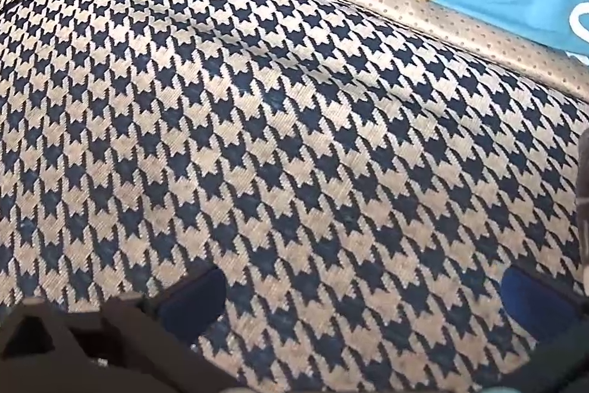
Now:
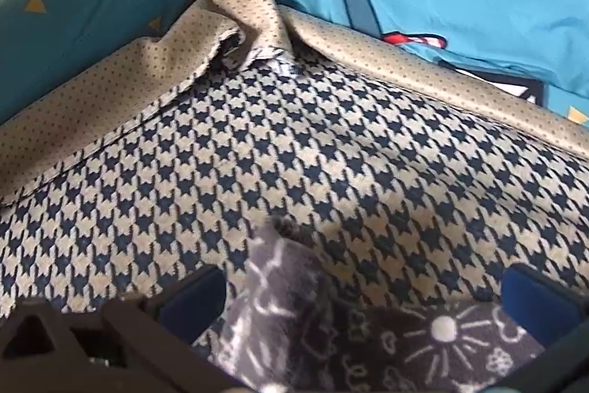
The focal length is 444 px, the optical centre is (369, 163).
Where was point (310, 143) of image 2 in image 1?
[123, 22]
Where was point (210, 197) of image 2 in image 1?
[23, 80]
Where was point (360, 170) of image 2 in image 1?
[164, 43]
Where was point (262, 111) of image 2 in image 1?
out of view
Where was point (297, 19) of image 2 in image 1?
out of view
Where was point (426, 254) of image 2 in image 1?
[214, 126]
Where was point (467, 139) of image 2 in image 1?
[293, 13]
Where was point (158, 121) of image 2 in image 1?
[2, 18]
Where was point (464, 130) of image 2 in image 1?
[293, 5]
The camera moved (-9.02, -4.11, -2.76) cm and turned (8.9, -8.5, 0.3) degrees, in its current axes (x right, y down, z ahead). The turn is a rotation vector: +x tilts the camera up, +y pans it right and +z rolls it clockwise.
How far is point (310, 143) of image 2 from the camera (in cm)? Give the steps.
Match in image 1: (123, 22)
Lens distortion: too large to triangulate
Depth by eye ≈ 33.8 cm
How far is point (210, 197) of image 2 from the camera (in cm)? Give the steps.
Match in image 1: (23, 80)
Lens distortion: too large to triangulate
Depth by eye ≈ 30.3 cm
